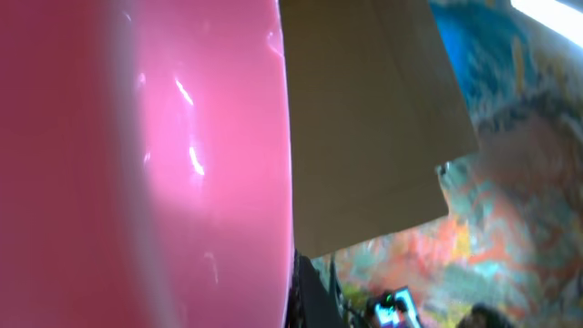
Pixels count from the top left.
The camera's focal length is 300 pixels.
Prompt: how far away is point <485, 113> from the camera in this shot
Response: 83 inches

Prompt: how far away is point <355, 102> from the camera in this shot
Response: 34 inches

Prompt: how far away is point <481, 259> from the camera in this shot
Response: 93 inches

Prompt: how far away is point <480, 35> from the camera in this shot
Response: 79 inches

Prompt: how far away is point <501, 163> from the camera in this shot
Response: 86 inches

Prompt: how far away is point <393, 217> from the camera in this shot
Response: 37 inches

